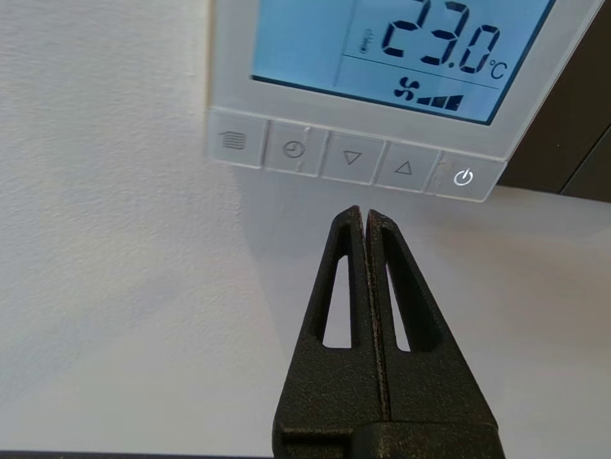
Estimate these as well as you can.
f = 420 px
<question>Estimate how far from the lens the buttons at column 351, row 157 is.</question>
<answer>11.3 centimeters</answer>
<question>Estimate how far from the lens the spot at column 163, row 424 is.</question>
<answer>23.9 centimeters</answer>
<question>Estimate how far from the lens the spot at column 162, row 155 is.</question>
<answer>13.0 centimeters</answer>
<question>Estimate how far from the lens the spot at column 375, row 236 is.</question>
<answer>10.9 centimeters</answer>
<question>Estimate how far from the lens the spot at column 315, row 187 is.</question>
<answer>13.9 centimeters</answer>
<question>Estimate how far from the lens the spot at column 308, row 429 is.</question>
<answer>6.8 centimeters</answer>
